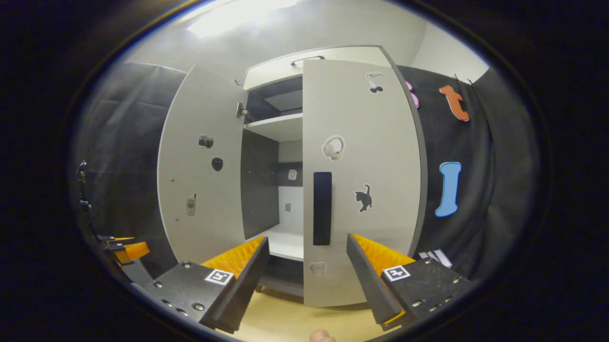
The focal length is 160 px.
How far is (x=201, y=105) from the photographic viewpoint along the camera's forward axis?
0.29 m

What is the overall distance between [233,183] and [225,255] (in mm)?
384

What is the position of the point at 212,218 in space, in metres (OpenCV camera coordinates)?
(-0.254, 0.139, 0.352)

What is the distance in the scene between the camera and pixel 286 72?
0.42m

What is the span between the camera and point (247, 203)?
1.757ft

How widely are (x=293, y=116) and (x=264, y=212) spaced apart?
1.542ft

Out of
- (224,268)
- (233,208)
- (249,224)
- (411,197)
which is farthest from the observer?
(249,224)

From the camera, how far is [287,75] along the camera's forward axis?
422 mm

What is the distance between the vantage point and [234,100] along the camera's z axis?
1.370 ft

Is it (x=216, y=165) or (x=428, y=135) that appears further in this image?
(x=428, y=135)

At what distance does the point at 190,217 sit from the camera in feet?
0.91

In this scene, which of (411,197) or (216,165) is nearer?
(411,197)

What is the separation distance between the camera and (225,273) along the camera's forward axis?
0.225 ft

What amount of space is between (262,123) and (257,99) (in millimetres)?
176

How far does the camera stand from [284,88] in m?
0.49

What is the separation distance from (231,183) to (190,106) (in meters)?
0.29

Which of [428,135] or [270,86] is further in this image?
[428,135]

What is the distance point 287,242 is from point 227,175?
0.35 meters

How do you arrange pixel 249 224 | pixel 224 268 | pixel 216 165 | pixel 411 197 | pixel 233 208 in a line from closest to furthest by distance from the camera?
pixel 224 268 < pixel 411 197 < pixel 216 165 < pixel 233 208 < pixel 249 224

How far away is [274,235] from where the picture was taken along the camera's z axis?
1.949 feet

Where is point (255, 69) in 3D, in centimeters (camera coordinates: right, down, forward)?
(-20.5, -49.4, 47.1)

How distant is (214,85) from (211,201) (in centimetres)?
38.4

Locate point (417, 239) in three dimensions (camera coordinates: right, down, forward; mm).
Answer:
(286, 188, 277)
